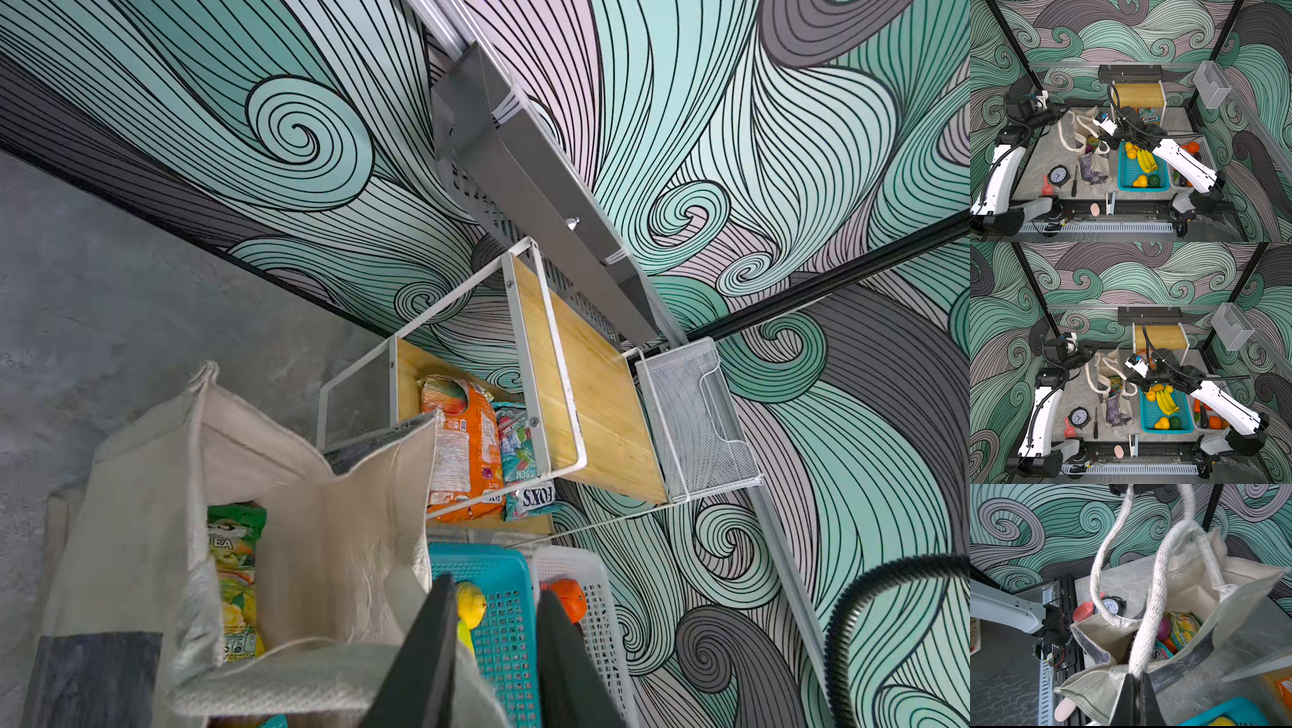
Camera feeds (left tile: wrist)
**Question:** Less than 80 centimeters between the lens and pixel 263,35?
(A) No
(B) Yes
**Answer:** B

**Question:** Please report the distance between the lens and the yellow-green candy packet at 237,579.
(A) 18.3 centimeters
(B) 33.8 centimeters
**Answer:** B

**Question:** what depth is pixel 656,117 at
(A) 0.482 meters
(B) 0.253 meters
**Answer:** A

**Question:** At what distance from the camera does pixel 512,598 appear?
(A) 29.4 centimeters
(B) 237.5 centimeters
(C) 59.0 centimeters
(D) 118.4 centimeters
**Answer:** C

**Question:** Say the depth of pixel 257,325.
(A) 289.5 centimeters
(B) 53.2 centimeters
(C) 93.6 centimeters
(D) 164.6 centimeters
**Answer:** B

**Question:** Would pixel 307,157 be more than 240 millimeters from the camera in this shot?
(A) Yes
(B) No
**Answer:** A

